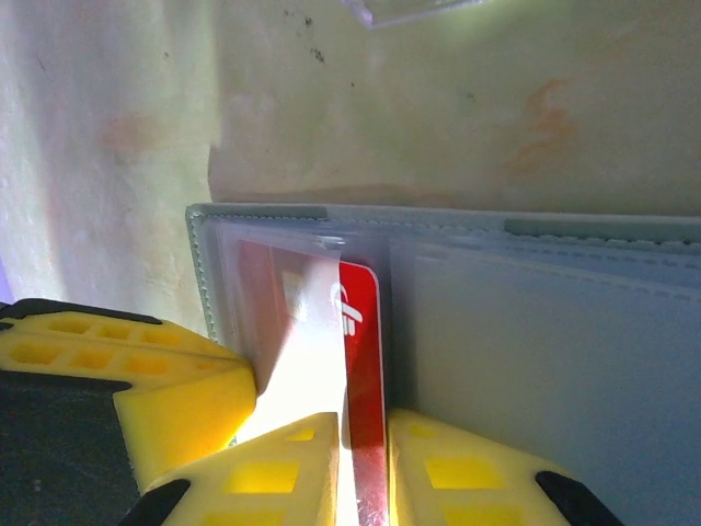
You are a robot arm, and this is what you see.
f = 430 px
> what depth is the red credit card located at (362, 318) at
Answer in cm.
About 8.8 centimetres.
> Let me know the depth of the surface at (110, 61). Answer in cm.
About 15.7 centimetres.
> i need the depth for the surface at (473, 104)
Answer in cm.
About 7.1 centimetres.
